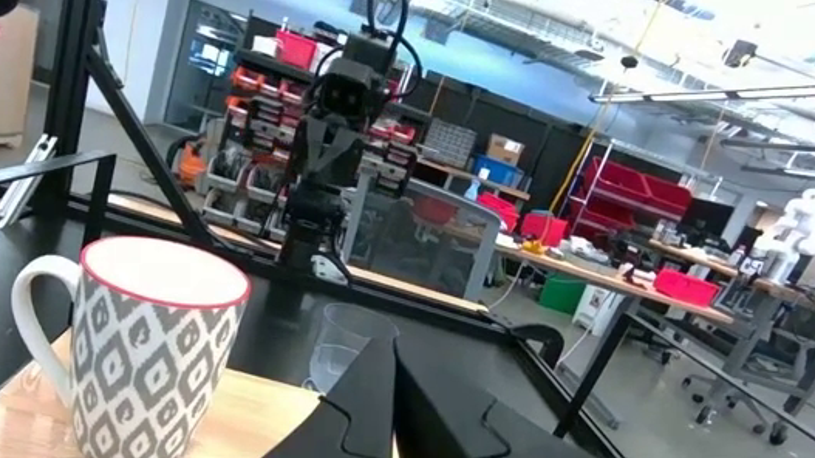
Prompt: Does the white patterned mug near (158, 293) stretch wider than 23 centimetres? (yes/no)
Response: no

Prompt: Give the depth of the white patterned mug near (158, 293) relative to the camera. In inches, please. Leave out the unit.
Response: 8.9

